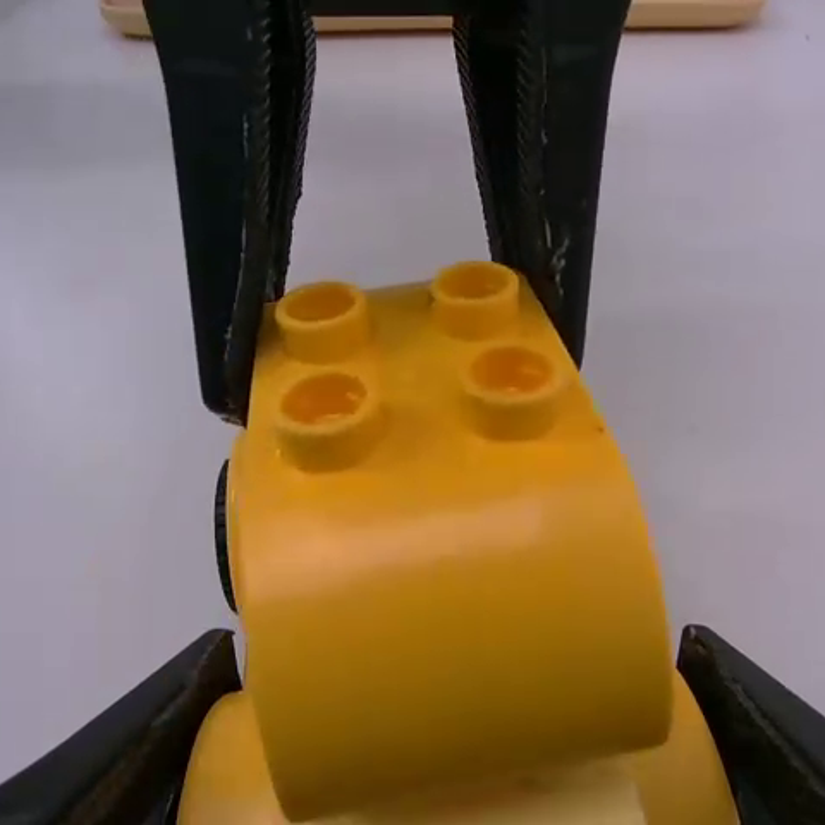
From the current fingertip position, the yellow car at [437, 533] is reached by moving 0.002 meters left, 0.040 meters up and 0.024 meters back.
